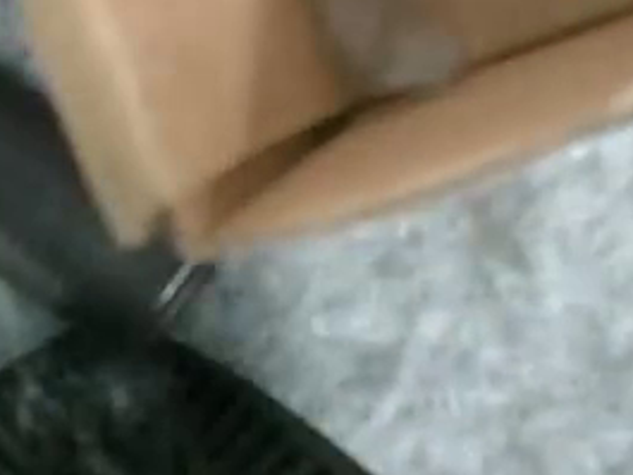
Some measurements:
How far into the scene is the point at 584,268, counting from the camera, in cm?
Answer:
The depth is 10.6 cm.
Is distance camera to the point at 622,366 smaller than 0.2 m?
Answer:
yes
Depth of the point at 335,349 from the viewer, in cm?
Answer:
That's 11.3 cm.
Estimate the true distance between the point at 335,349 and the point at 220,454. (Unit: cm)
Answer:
Around 1.6 cm, point to point.
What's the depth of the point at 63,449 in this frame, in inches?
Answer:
Looks like 4.1 in.
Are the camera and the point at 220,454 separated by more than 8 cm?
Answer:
yes
